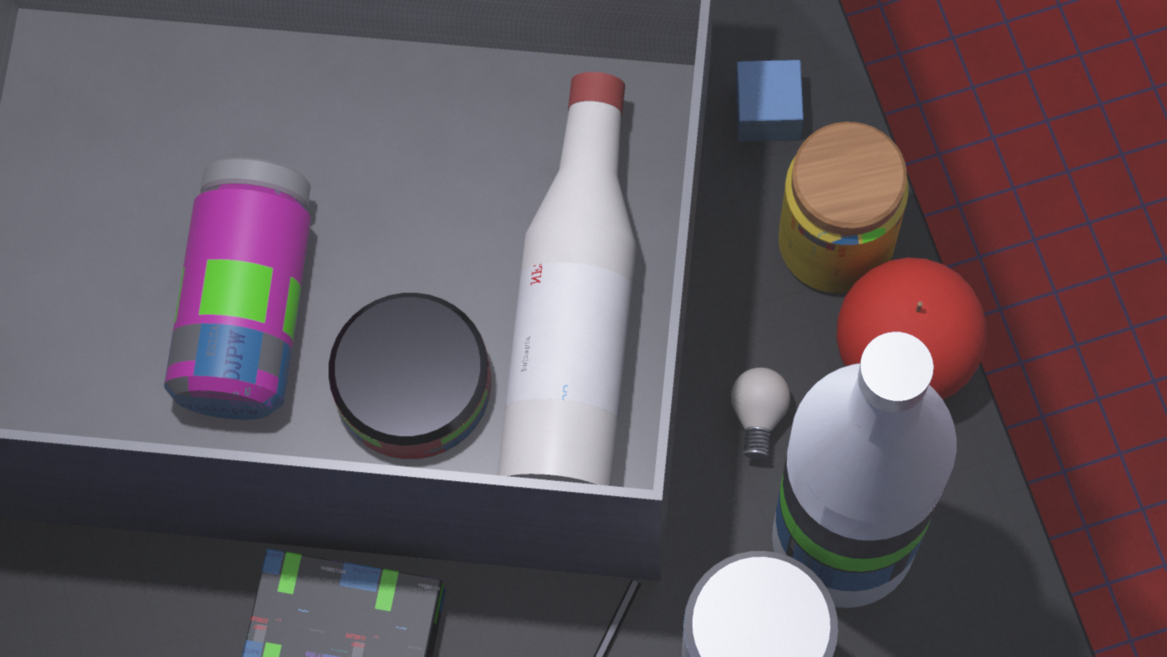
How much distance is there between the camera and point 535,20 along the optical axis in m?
1.392

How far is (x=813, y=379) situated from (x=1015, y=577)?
0.150m

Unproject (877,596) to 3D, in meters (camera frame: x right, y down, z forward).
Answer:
(0.153, 0.139, 1.319)

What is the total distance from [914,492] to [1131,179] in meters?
1.075

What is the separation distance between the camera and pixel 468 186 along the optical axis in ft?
4.616

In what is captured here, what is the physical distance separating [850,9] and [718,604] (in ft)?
3.549

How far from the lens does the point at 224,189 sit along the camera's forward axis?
134.3 cm

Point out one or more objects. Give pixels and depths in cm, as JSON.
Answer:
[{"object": "bulb", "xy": [759, 407], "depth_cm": 133.6}, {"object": "can", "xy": [410, 375], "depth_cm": 133.6}]

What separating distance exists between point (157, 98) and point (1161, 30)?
107.3cm

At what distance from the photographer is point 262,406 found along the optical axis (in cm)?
133.1

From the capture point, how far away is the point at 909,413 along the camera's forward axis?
1079mm

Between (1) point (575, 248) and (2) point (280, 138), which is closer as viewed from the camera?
(1) point (575, 248)

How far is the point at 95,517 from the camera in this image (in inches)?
52.46

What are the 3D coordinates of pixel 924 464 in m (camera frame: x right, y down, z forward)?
(0.152, 0.061, 1.135)

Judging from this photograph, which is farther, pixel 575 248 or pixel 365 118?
pixel 365 118

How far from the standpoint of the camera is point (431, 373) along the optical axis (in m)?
1.336

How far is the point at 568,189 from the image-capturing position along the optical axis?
135.0 centimetres
